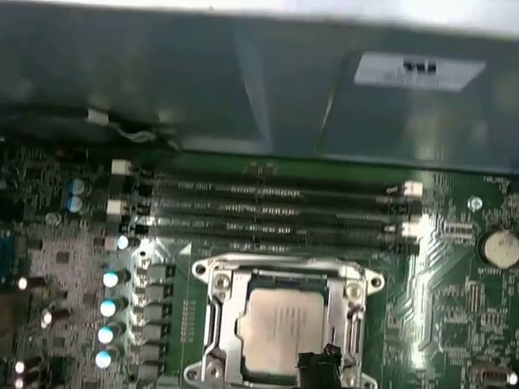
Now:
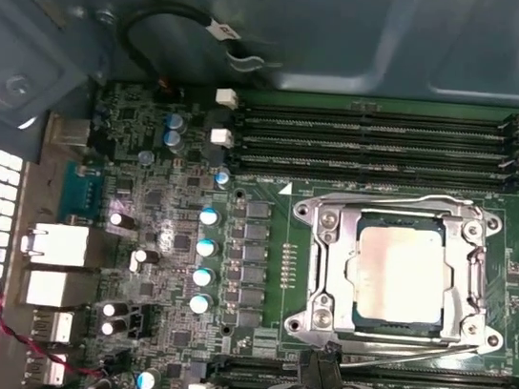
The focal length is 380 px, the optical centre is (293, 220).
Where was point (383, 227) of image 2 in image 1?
[271, 288]
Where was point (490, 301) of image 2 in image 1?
[370, 353]
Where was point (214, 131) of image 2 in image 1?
[109, 202]
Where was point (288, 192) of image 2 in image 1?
[188, 251]
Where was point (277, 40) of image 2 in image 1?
[160, 122]
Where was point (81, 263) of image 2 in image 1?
out of view
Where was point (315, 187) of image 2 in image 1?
[213, 247]
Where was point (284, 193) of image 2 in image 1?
[184, 252]
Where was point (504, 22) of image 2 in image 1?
[359, 126]
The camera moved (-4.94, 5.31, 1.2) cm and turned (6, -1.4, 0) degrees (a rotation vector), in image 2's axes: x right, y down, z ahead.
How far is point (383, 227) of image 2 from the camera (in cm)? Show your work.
In image 1: (271, 288)
Lens distortion: small
Without the rotation = (271, 288) rotated by (-6, 1.4, 0) degrees = (280, 330)
Shift in x = 280 - 383 = -103 px
Pixels from centre = 280 - 293 = -13 px
Depth = (focal length × move right - pixels from centre × move ahead) / shift = (380 × (-4.94) - (-13) × 1.2) / (-103) = (-1877.2 - (-15.6)) / (-103) = -1861.6 / (-103) = 18.1 cm
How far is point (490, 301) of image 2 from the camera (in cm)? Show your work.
In image 1: (370, 353)
Lens distortion: small
Without the rotation = (370, 353) rotated by (-6, 1.4, 0) degrees = (383, 400)
Shift in x = 383 - 490 = -107 px
Pixels from centre = 383 - 293 = 90 px
Depth = (focal length × move right - pixels from centre × move ahead) / shift = (380 × (-4.94) - 90 × 1.2) / (-107) = (-1877.2 - 108) / (-107) = -1985.2 / (-107) = 18.6 cm
